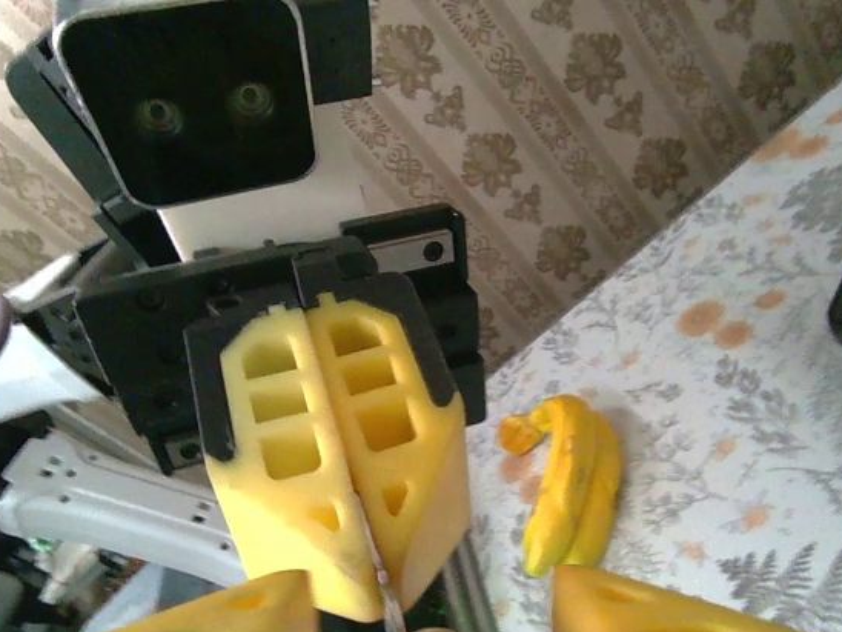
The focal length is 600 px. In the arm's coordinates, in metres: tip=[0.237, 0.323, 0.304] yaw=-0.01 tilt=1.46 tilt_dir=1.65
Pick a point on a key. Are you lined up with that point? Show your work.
Key: at (394, 618)
Where the gripper would land if it went straight down: below the image
Error right in the image ≈ -0.013 m
Error up in the image ≈ 0.005 m
Image right, in the arm's axes = (cos(yaw), sin(yaw)) = (cos(-0.01), sin(-0.01)) = (1.000, -0.010)
Image up, in the arm's axes = (-sin(yaw), cos(yaw)) = (0.010, 1.000)
Move = error right * image right + error up * image up = -0.013 * (1.000, -0.010) + 0.005 * (0.010, 1.000) = (-0.013, 0.005) m
New position = tip + move = (0.237, 0.323) + (-0.013, 0.005) = (0.224, 0.328) m
Length of the move = sqrt((-0.013)^2 + 0.005^2) = 0.014 m
Lined up (within 0.02 m)? 0.014 < 0.02, so yes
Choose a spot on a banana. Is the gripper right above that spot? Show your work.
Banana: at (567, 478)
Where the gripper would land if it went straight down: below the image
Error right in the image ≈ -0.059 m
Error up in the image ≈ 0.246 m
Image right, in the arm's axes = (cos(yaw), sin(yaw)) = (cos(-0.01), sin(-0.01)) = (1.000, -0.010)
Image up, in the arm's axes = (-sin(yaw), cos(yaw)) = (0.010, 1.000)
Move = error right * image right + error up * image up = -0.059 * (1.000, -0.010) + 0.246 * (0.010, 1.000) = (-0.057, 0.247) m
New position = tip + move = (0.237, 0.323) + (-0.057, 0.247) = (0.180, 0.570) m
Length of the move = sqrt((-0.057)^2 + 0.247^2) = 0.253 m
Lined up (within 0.02 m)? 0.253 >= 0.02, so no
